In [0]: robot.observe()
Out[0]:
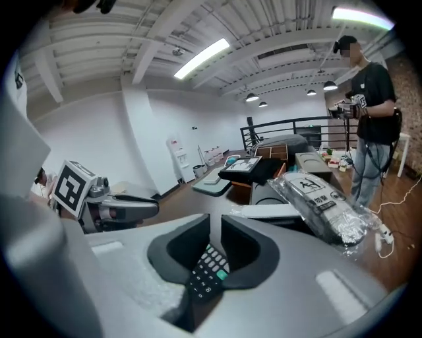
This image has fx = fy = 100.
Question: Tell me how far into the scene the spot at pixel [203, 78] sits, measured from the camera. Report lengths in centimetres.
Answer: 234 cm

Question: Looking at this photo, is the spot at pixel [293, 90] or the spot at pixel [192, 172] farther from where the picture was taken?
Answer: the spot at pixel [293, 90]

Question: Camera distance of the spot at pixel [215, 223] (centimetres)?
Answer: 32 cm

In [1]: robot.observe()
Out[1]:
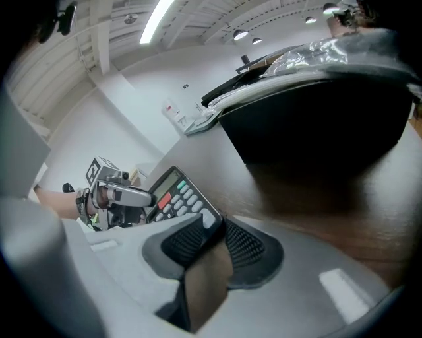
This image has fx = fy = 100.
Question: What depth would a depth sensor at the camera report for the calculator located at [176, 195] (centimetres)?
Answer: 15 cm

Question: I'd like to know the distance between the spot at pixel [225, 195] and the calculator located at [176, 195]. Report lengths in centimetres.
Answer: 8 cm

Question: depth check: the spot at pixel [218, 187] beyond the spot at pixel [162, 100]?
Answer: no

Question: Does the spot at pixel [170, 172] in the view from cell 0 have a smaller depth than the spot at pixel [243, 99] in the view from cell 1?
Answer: no

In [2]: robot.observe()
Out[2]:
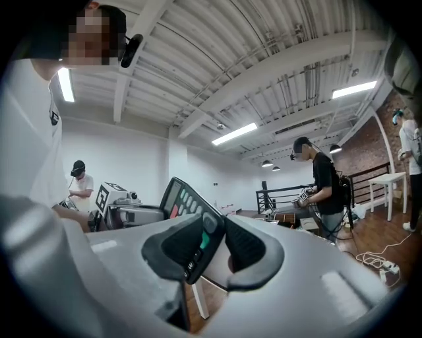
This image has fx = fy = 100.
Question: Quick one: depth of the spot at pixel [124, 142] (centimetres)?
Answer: 180 cm

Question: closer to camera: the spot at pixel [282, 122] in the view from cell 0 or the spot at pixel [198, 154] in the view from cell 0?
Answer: the spot at pixel [282, 122] in the view from cell 0

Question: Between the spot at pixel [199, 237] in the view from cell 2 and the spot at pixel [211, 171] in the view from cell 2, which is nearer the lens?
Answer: the spot at pixel [199, 237] in the view from cell 2

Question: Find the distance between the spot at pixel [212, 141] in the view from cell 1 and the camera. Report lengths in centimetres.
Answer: 28 cm

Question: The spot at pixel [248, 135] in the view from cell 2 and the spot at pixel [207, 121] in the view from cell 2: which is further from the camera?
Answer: the spot at pixel [248, 135] in the view from cell 2

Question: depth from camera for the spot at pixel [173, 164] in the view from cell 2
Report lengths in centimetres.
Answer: 236 cm

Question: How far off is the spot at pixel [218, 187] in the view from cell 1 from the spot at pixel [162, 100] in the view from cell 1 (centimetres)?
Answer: 277 cm

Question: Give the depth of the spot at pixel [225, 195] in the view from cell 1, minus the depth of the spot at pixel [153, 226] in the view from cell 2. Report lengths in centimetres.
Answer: 8 cm

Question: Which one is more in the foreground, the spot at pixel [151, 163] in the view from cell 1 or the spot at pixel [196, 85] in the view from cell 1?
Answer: the spot at pixel [151, 163] in the view from cell 1

